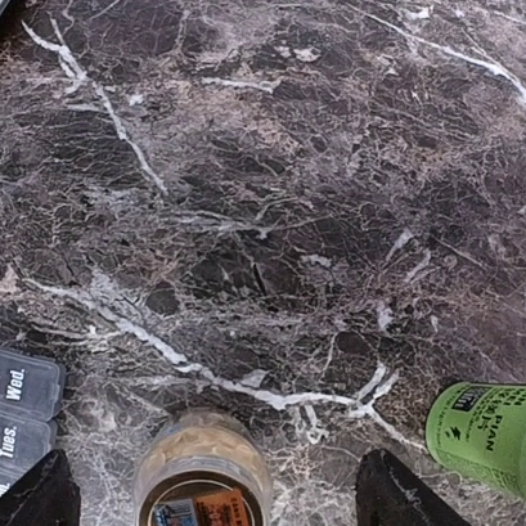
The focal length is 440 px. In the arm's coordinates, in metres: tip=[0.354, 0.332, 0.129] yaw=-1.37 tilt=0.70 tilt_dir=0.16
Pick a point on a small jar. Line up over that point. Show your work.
Small jar: pixel (201, 480)
Spot straight below the gripper: (215, 451)
Offset right in the image ≈ -0.005 m
Offset up in the image ≈ -0.007 m
Image right, in the arm's axes = (cos(yaw), sin(yaw)) = (cos(-1.37), sin(-1.37)) = (0.199, -0.980)
Image up, in the arm's axes = (-sin(yaw), cos(yaw)) = (0.980, 0.199)
Move = offset right * image right + offset up * image up = -0.005 * (0.199, -0.980) + (-0.007) * (0.980, 0.199) = (-0.008, 0.004) m
Goal = tip + move = (0.354, 0.332) + (-0.008, 0.004) = (0.346, 0.336) m
Length of the move = sqrt((-0.008)^2 + 0.004^2) = 0.009 m
Lined up before moving (within 0.02 m)? 0.009 < 0.02, so yes
